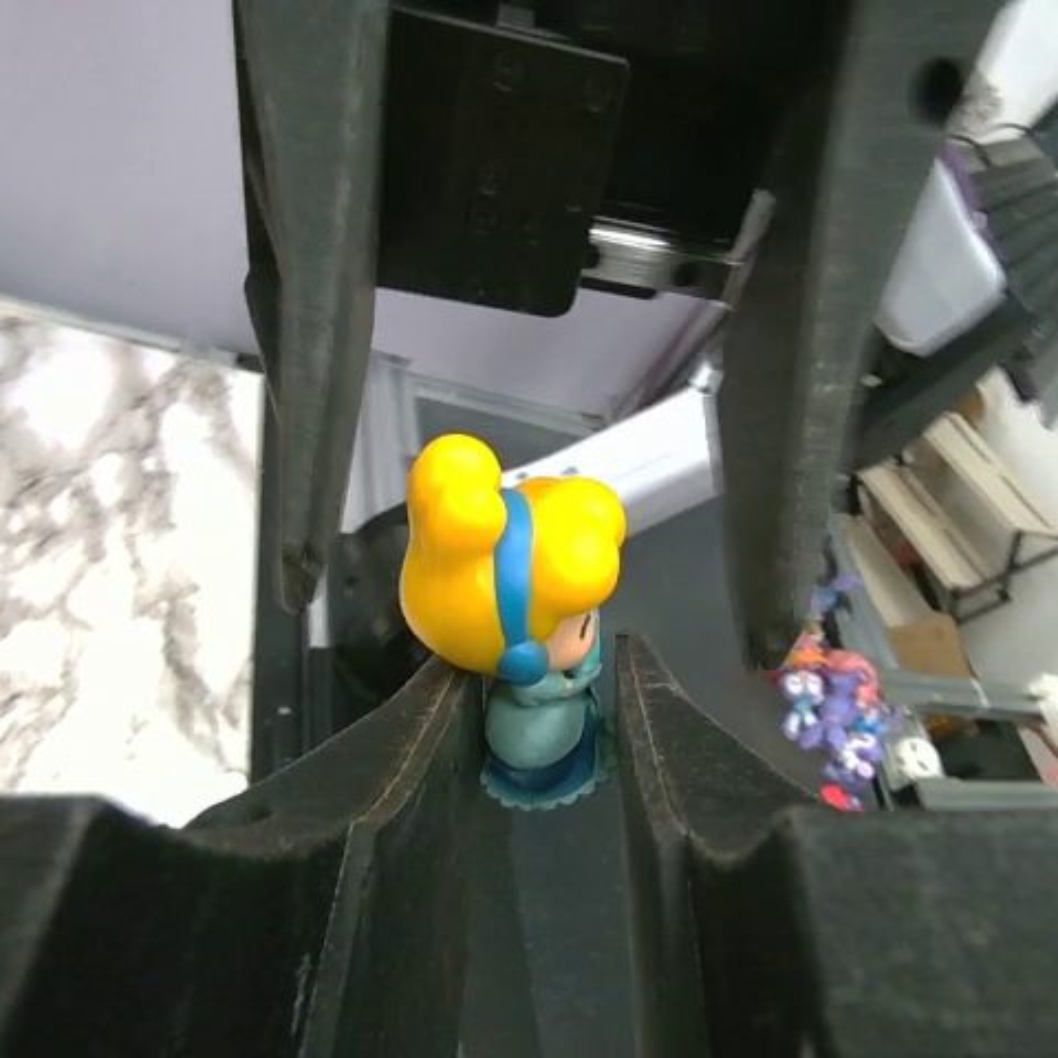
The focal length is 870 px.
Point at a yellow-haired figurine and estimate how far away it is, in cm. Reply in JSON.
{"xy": [510, 571], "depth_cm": 10.8}
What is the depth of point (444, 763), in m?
0.10
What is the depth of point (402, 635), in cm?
45.2
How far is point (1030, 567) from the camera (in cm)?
223.5
